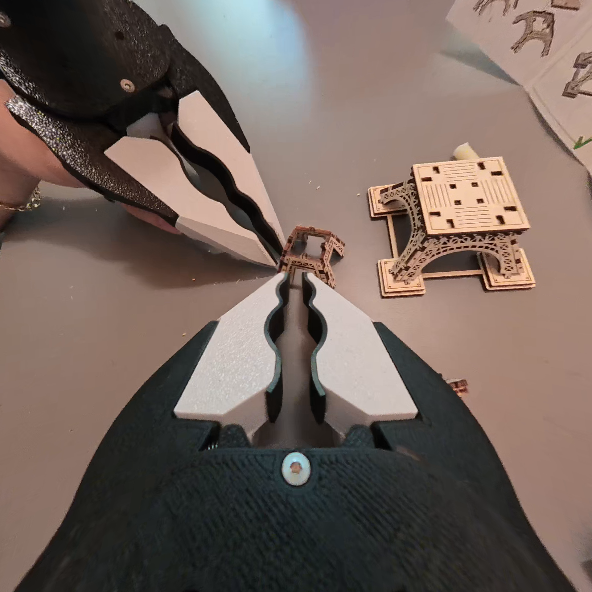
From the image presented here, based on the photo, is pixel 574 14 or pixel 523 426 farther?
pixel 574 14

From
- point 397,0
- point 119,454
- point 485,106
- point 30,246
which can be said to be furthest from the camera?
point 397,0

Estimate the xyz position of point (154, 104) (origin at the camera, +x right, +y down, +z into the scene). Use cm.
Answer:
(-7.7, -10.3, 13.4)

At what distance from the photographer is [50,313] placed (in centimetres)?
19.0

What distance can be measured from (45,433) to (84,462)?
1.44 inches

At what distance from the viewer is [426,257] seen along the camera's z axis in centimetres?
13.9

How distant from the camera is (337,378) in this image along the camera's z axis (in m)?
0.072

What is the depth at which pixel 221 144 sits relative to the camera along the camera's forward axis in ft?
0.470

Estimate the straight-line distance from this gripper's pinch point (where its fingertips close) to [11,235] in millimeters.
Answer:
274

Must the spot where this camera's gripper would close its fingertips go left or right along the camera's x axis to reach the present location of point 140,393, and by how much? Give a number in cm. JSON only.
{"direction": "left", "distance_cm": 4.3}

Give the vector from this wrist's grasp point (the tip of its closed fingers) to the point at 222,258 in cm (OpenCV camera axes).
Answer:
(-5.5, -1.3, 3.2)

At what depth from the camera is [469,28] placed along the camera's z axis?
0.660ft

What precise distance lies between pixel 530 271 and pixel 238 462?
0.177 metres

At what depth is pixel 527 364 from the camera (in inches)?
5.17

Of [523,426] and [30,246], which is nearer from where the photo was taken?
[523,426]

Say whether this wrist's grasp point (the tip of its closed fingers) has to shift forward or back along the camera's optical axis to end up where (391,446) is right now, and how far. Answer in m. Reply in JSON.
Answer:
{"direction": "back", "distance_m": 0.096}

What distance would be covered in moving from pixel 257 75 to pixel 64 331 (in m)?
0.295

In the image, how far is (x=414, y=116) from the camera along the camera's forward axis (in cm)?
20.4

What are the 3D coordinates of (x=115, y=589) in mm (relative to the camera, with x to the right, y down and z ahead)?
(-27, 43, 36)

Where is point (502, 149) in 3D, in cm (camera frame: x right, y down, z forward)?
(14.9, -10.6, 17.9)

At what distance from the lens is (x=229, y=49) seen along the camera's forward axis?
281 millimetres

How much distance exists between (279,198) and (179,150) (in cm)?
7.6

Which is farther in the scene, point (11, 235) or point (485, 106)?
point (11, 235)

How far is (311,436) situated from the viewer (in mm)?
135

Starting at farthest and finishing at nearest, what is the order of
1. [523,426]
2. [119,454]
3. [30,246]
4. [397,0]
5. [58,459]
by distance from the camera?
[397,0]
[30,246]
[58,459]
[523,426]
[119,454]

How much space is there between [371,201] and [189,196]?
12.0 centimetres

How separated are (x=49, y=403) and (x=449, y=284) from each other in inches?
10.59
